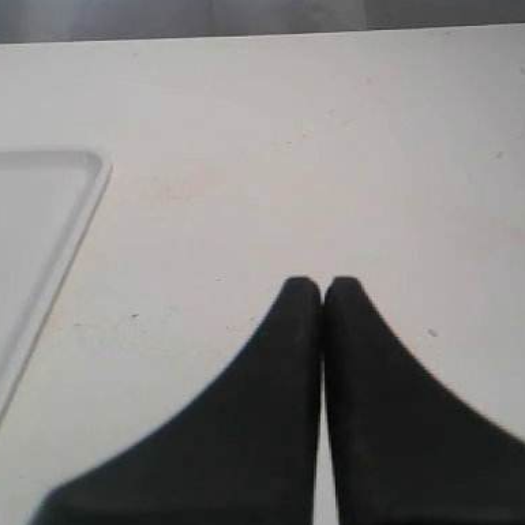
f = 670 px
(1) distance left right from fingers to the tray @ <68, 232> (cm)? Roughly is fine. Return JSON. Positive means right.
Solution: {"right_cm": -15}
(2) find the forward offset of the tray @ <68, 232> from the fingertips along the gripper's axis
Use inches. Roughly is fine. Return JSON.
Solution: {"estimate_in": 11}
